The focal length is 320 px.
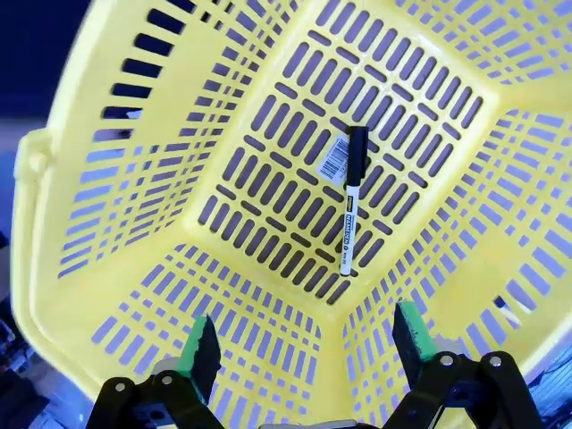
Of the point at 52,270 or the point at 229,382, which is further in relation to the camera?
the point at 229,382

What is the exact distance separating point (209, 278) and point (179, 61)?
19.3 cm

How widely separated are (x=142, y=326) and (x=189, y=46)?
0.188 meters

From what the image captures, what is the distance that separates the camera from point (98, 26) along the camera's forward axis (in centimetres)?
9.2

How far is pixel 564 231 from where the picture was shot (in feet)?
0.421

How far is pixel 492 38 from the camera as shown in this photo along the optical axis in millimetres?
167

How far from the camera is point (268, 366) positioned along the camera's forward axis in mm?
240

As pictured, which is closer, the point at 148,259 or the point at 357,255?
the point at 148,259

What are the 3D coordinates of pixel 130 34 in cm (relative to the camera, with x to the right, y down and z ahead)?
(-6.3, -7.4, 10.7)

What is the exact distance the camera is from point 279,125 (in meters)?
0.271

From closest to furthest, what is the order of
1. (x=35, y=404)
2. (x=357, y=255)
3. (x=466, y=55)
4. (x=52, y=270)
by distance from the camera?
(x=52, y=270) < (x=466, y=55) < (x=357, y=255) < (x=35, y=404)

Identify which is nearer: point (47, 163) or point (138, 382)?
point (47, 163)

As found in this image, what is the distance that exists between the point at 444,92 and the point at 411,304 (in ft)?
0.669

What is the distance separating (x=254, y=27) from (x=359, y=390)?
0.277 m

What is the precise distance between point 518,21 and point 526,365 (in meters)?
0.192

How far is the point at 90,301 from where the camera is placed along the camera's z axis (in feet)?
0.633

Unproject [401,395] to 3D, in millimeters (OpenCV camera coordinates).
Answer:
(78, 120, 183)

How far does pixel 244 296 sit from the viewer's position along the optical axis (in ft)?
0.953

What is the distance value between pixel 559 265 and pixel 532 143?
4.02 inches

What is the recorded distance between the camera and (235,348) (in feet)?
0.787

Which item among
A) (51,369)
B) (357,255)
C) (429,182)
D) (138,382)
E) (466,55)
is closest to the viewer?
(138,382)

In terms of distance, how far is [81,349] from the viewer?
168mm

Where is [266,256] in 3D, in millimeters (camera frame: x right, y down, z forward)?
(-17, 40, 313)
